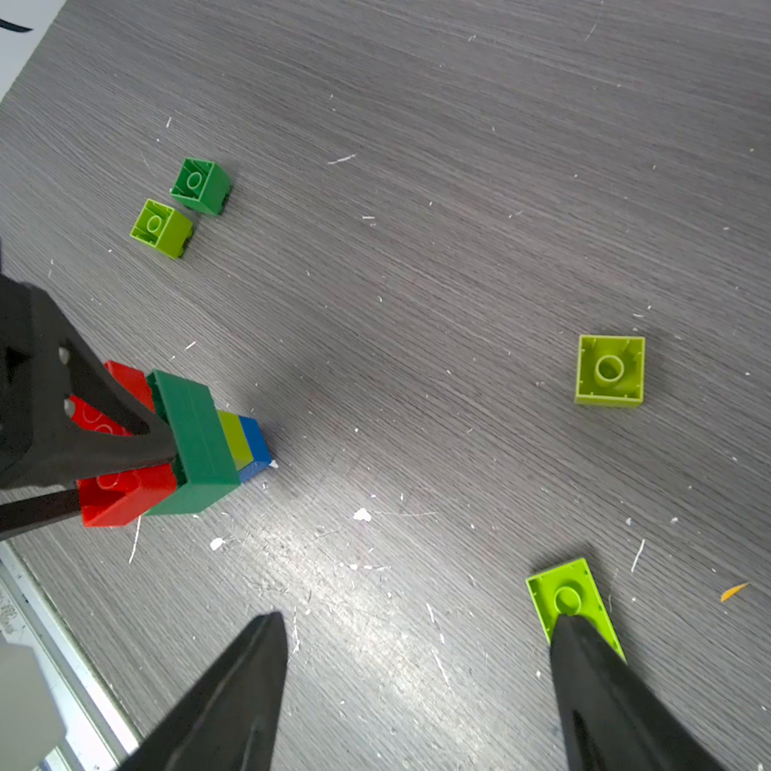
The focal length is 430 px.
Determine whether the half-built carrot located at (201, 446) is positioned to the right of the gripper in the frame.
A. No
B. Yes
A
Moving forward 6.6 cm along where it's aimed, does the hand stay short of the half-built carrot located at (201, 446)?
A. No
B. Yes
B
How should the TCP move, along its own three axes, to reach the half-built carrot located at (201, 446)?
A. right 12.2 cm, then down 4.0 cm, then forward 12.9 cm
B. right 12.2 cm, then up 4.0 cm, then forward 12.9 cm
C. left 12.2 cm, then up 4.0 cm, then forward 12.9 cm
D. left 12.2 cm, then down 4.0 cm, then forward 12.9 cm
D
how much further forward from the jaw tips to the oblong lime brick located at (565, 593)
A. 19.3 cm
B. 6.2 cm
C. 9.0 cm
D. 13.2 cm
C
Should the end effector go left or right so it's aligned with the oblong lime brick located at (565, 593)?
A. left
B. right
B
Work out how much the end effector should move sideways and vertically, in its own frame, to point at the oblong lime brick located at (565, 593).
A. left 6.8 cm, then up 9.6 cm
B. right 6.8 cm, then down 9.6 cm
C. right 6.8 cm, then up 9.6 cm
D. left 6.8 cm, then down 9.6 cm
B
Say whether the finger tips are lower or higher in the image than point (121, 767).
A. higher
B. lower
A
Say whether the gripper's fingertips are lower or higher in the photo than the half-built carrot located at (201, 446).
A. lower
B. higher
A
